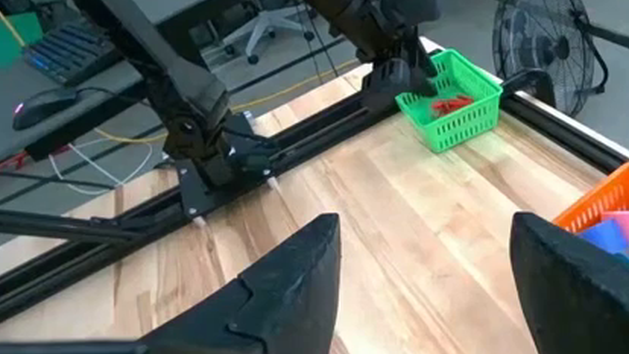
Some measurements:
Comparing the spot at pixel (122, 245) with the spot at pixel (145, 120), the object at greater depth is the spot at pixel (145, 120).
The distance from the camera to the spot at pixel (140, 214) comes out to 72 centimetres.
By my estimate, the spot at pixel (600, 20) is 223 centimetres from the camera.
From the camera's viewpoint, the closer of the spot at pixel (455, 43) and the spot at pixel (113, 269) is the spot at pixel (113, 269).
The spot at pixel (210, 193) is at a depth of 69 centimetres.
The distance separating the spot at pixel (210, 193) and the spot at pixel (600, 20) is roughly 233 centimetres.
